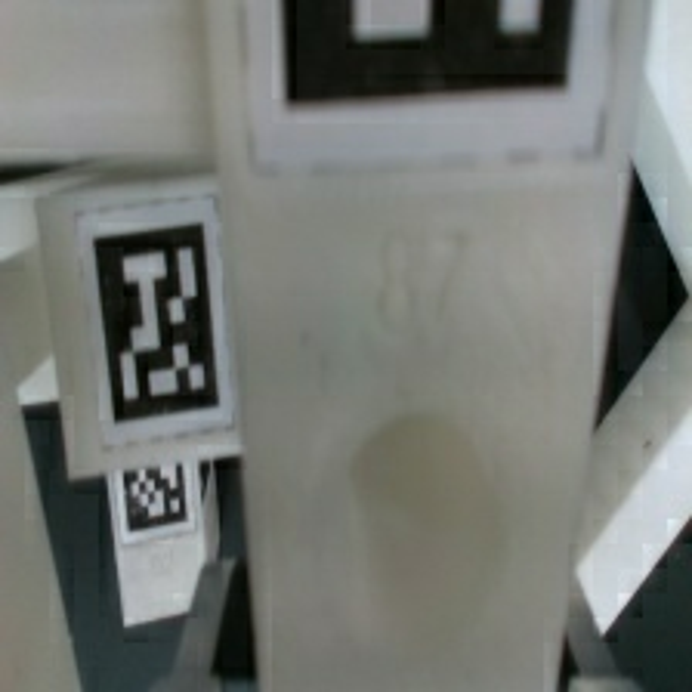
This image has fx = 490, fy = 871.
Looking through the camera, the surface at <103, 616> is about 8.1 in away.
Between the surface at <128, 539> and the surface at <140, 288>, the one lying at greater depth is the surface at <128, 539>.
In terms of distance to the camera, between the surface at <662, 569> and the surface at <634, 492> the larger belongs to the surface at <662, 569>.
Relative to the camera, the surface at <665, 180> sits at a depth of 6.9 in.
Measured from the camera, the surface at <109, 520> is 7.9 in away.
